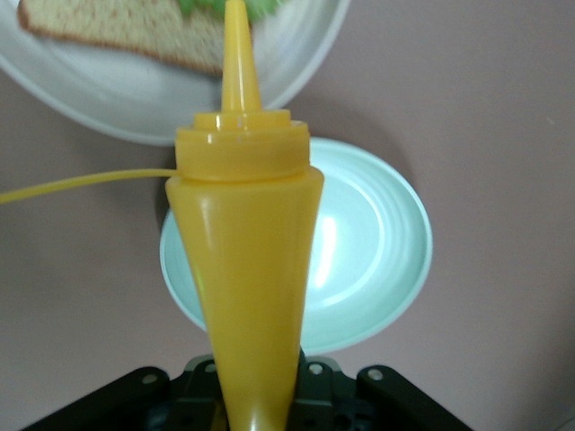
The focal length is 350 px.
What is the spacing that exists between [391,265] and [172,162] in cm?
18.5

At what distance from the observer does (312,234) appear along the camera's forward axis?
3.93 inches

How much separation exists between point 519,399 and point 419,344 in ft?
0.610

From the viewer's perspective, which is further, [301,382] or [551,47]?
[551,47]

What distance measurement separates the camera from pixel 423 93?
0.733 ft

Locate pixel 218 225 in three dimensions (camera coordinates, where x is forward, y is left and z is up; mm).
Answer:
(87, 18, -2)

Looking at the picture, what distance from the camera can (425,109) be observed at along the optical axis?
0.229 m

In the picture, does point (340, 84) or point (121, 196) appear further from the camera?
point (121, 196)

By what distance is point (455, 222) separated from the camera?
0.279 m

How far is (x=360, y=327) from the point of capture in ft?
0.996

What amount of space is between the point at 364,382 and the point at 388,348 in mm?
277

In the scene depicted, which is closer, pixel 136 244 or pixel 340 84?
pixel 340 84

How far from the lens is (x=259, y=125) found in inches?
3.47

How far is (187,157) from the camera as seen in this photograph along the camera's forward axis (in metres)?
0.089

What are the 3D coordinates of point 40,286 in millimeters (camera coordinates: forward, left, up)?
(295, 213, -60)

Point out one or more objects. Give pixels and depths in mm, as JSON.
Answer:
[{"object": "bread slice", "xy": [126, 27], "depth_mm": 177}, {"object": "yellow squeeze bottle", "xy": [244, 260], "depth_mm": 92}]

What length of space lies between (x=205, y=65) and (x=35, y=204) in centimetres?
17.2

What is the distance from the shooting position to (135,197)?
10.02 inches
